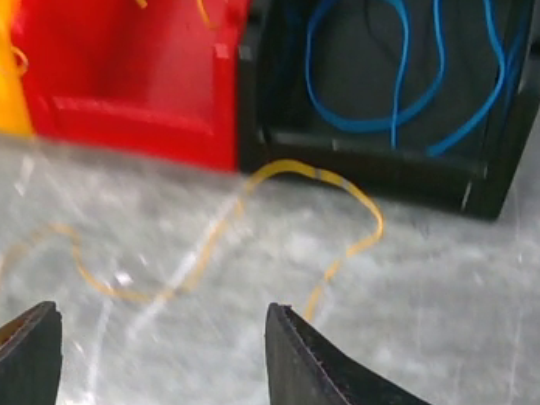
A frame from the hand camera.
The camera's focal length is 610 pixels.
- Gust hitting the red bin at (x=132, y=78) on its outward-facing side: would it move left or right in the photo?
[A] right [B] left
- [A] right
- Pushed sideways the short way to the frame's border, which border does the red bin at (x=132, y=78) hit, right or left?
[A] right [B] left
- [B] left
